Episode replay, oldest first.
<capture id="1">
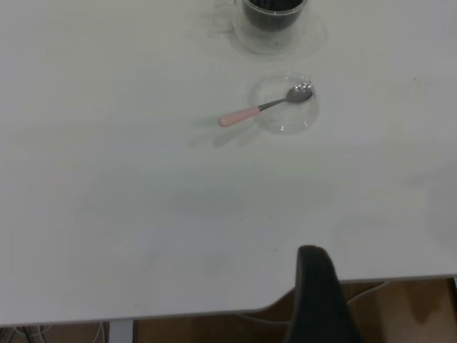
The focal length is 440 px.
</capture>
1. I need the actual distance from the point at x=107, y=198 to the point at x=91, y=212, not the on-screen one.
~22 mm
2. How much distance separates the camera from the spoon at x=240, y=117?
~528 mm
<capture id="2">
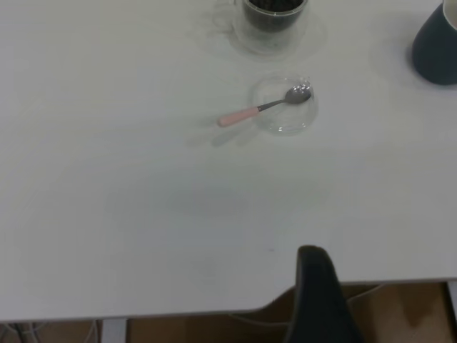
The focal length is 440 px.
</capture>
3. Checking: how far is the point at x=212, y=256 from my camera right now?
~466 mm
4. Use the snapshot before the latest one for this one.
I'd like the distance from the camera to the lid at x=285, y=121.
~542 mm
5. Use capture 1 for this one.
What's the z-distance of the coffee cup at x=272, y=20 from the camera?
~531 mm
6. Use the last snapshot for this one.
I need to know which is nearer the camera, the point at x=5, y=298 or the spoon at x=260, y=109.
the point at x=5, y=298
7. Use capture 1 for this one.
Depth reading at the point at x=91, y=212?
~479 mm
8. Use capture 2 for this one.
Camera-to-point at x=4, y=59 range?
~553 mm
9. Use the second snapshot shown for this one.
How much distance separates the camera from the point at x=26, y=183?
~485 mm
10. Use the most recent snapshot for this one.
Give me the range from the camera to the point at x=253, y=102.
~553 mm
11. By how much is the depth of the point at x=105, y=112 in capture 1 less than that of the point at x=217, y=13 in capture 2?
80 mm
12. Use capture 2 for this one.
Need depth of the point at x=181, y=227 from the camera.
~477 mm
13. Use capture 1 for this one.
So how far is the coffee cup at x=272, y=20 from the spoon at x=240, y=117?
~122 mm
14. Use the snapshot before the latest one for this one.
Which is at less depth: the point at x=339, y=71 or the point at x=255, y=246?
the point at x=255, y=246
